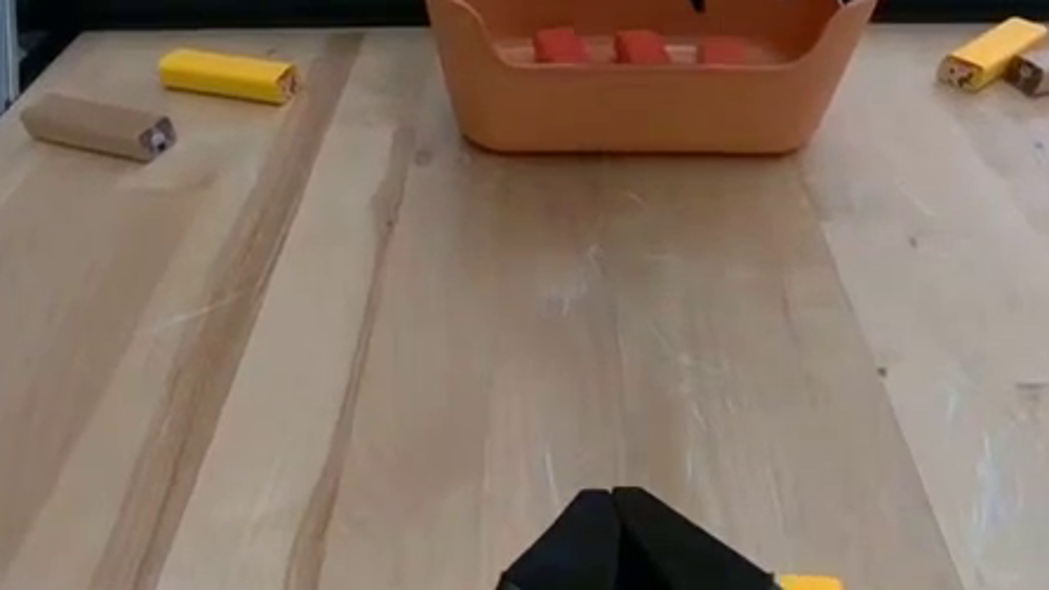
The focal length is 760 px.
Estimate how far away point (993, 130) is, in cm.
38.4
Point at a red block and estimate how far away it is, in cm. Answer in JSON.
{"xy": [638, 43], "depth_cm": 41.9}
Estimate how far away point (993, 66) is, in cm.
40.4
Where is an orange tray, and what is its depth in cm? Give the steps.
Position in the image: (600, 104)
Edges: (440, 54), (849, 58)
Span in pixels = √((849 - 440)² + (58 - 54)²) = 409 px
True span ≈ 18.2 cm
Distance from the camera = focal length · true span / span in pixels = 760 · 18.2 / 409 = 33.8 cm
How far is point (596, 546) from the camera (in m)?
0.084
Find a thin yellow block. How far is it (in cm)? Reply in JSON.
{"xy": [977, 62], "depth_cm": 40.3}
